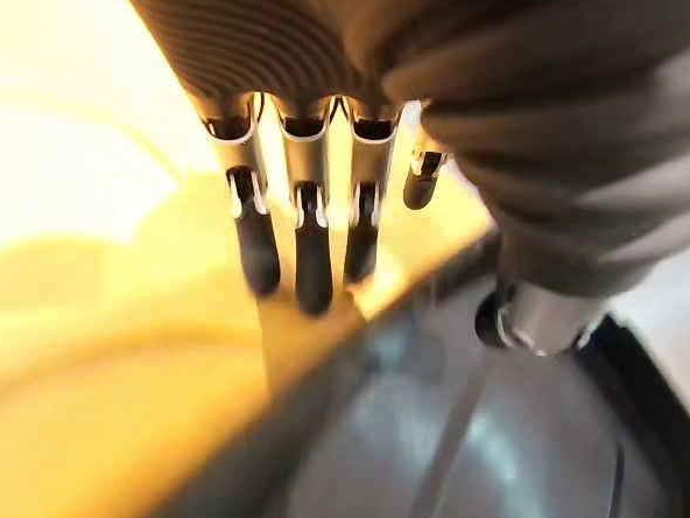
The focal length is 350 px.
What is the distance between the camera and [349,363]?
10.4cm

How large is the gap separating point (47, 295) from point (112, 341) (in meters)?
0.022

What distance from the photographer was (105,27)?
6.24 inches

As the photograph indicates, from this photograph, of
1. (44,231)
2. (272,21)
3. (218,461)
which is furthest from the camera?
(44,231)

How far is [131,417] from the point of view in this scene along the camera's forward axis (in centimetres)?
9.6

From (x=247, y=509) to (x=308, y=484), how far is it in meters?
0.015

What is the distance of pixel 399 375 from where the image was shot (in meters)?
0.113

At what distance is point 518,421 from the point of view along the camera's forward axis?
0.126 metres

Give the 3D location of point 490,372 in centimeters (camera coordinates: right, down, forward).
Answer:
(5.5, 4.3, 13.2)

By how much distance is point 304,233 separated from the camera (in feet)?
0.333

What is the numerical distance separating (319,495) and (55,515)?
0.063 meters

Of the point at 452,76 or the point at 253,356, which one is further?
the point at 253,356

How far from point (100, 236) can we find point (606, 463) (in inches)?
8.28

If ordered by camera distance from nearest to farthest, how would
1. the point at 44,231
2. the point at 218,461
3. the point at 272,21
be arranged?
the point at 272,21
the point at 218,461
the point at 44,231

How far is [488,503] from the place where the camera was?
109 mm

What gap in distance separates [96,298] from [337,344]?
73 mm

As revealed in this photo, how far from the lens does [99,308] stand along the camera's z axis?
0.105m

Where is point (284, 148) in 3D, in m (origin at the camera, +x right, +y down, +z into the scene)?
(-0.017, -0.032, 0.103)

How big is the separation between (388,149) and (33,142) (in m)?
0.118

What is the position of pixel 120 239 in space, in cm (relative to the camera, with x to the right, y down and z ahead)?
(-7.4, -0.6, 11.7)

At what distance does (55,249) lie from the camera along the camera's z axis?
0.107 m

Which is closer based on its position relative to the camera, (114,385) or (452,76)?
(452,76)

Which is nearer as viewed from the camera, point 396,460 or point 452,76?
point 452,76
